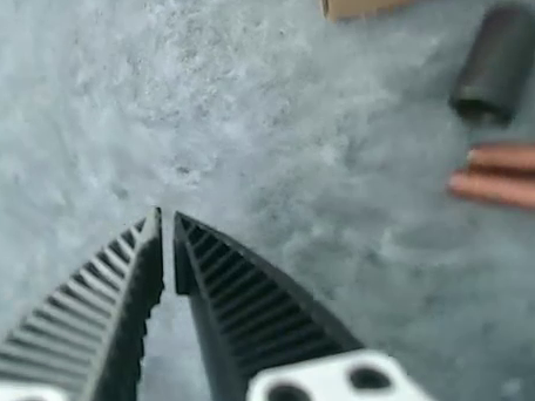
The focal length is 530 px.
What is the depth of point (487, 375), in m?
0.13
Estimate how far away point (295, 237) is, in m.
0.16
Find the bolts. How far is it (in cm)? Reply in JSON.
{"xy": [525, 191], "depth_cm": 13.7}
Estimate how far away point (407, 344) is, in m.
0.14
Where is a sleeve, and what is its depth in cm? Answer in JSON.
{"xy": [498, 63], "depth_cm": 14.8}
